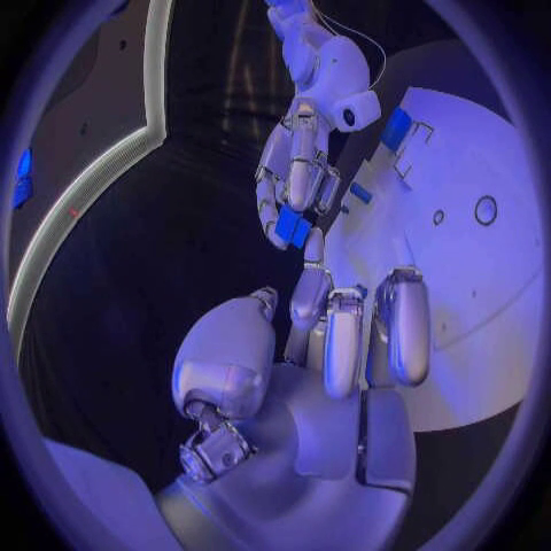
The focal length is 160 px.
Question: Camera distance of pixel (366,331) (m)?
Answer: ~0.163 meters

